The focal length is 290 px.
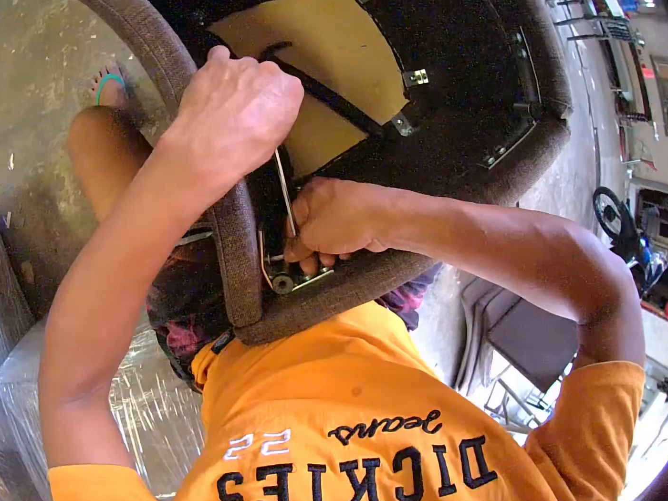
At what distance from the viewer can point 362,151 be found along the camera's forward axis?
56.6cm

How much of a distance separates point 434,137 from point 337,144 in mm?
215

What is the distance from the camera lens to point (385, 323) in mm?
340

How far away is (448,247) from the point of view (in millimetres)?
213

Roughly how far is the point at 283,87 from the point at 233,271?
158mm

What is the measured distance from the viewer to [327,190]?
0.242 m

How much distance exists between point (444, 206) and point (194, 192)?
0.560 ft

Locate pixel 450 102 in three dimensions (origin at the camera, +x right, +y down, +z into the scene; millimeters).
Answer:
(268, -311, 546)

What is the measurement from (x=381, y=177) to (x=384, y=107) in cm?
14.5

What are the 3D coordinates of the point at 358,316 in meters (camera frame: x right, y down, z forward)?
(0.028, 0.074, 0.325)

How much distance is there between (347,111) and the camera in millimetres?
534

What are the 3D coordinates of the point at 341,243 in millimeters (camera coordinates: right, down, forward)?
(6, -6, 241)

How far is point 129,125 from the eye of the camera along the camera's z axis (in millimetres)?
303

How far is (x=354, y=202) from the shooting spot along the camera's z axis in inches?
8.77

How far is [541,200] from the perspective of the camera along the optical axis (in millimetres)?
1455

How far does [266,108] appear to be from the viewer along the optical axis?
0.175 m
